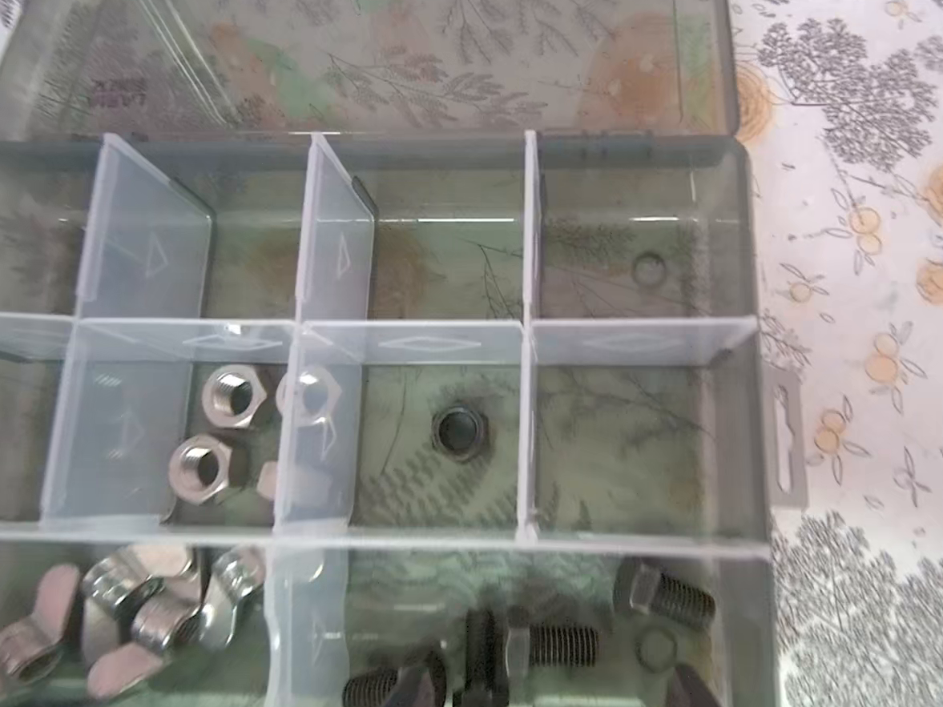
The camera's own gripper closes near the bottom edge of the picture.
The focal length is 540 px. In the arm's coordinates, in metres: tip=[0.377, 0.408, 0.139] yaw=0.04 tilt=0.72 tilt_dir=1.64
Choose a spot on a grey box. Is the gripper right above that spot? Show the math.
Grey box: at (629, 439)
Spot straight below the gripper: (560, 620)
Error right in the image ~ 0.029 m
Error up in the image ~ 0.064 m
Image right, in the arm's axes = (cos(yaw), sin(yaw)) = (cos(0.04), sin(0.04)) = (0.999, 0.040)
Image up, in the arm's axes = (-sin(yaw), cos(yaw)) = (-0.040, 0.999)
Move = error right * image right + error up * image up = 0.029 * (0.999, 0.040) + 0.064 * (-0.040, 0.999) = (0.026, 0.065) m
Goal = tip + move = (0.377, 0.408) + (0.026, 0.065) = (0.403, 0.473) m
Distance to move = sqrt(0.026**2 + 0.065**2) = 0.070 m
Lined up (within 0.02 m)? 0.070 >= 0.02, so no
